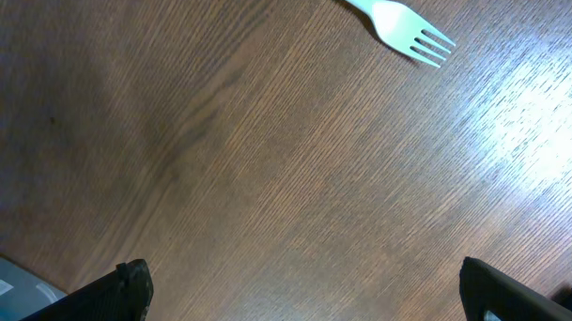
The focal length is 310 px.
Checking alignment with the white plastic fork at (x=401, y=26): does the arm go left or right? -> Right!
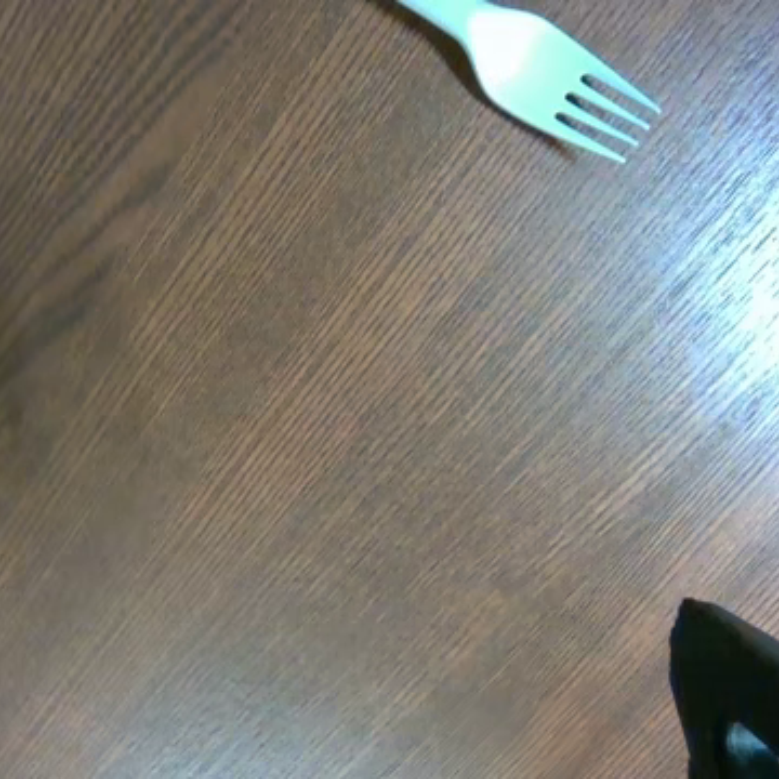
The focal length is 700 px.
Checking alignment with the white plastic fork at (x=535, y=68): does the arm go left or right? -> Right!
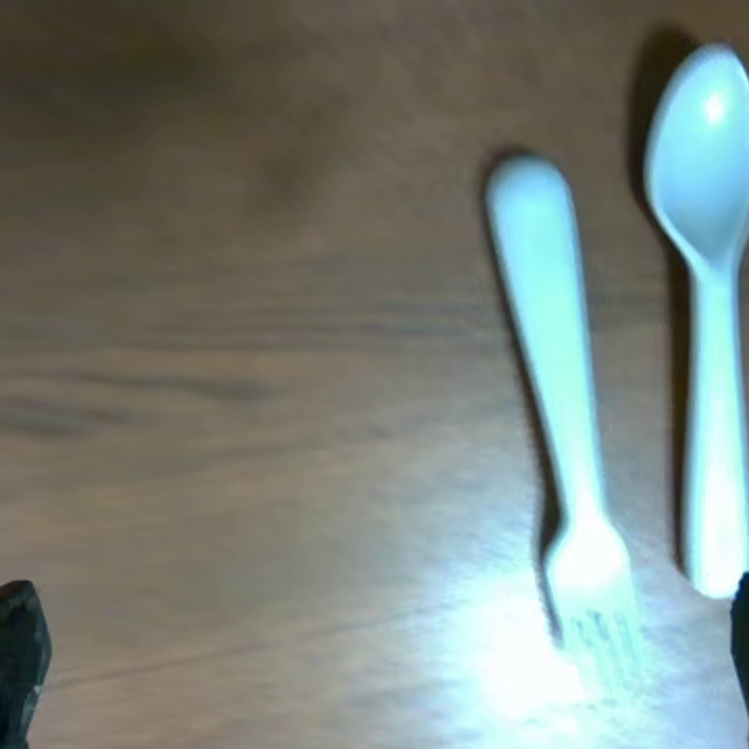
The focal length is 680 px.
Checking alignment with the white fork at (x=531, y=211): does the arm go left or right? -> Right!
